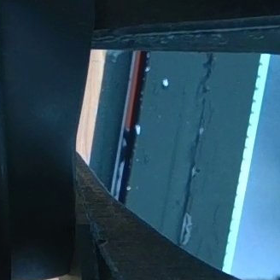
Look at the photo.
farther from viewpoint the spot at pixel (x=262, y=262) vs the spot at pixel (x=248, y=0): spot at pixel (x=262, y=262)
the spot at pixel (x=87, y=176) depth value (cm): 12
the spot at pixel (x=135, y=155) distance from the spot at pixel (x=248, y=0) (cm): 37
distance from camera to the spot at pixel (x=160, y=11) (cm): 10
